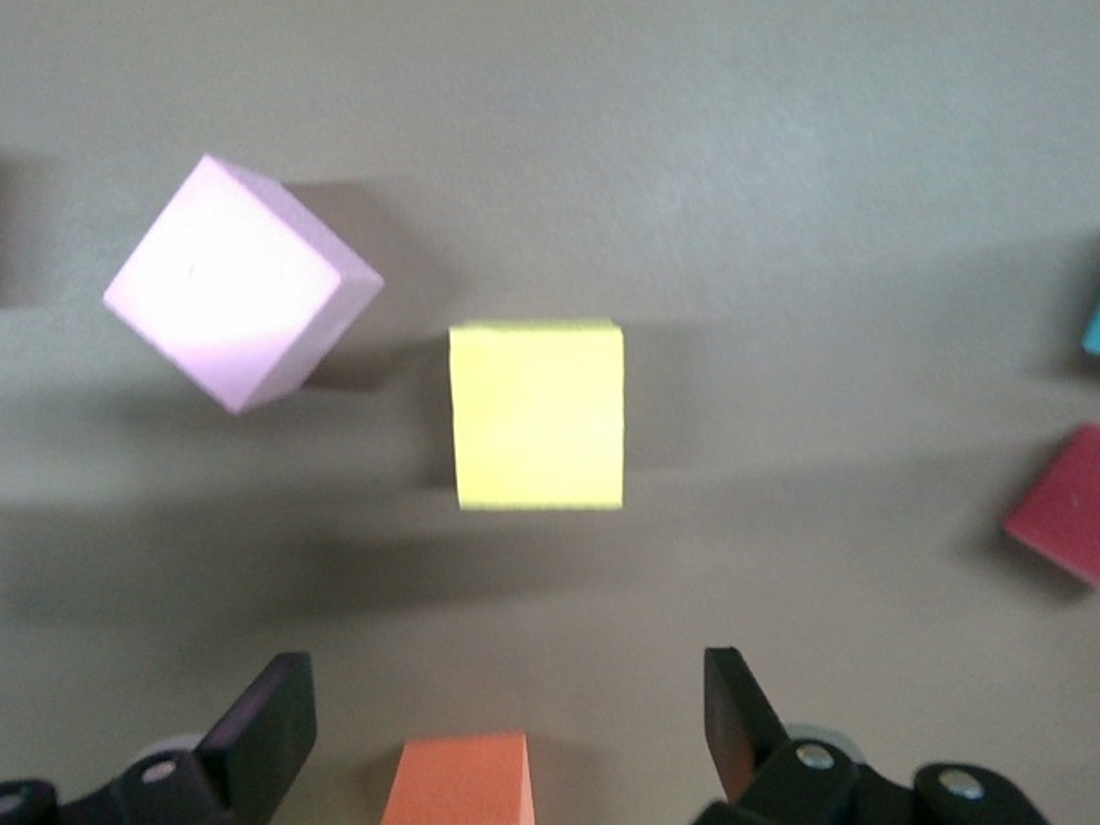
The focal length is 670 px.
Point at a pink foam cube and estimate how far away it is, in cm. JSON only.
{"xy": [238, 284], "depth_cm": 22.4}
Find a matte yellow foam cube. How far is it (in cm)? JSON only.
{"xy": [537, 387], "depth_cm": 23.1}
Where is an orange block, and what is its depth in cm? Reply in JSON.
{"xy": [468, 781], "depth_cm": 29.4}
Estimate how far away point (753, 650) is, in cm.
31.4
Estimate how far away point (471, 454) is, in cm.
23.6
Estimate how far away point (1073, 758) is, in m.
0.325
